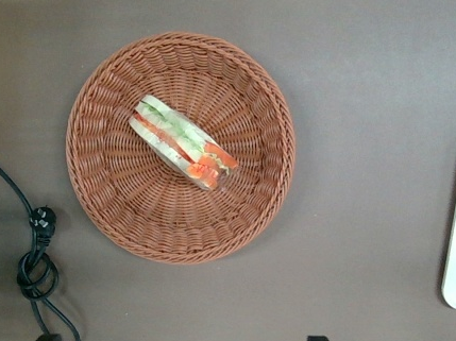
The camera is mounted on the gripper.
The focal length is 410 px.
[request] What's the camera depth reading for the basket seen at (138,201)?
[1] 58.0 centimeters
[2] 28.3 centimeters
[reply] [1]
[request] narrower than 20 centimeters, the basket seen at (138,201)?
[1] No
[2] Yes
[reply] [1]
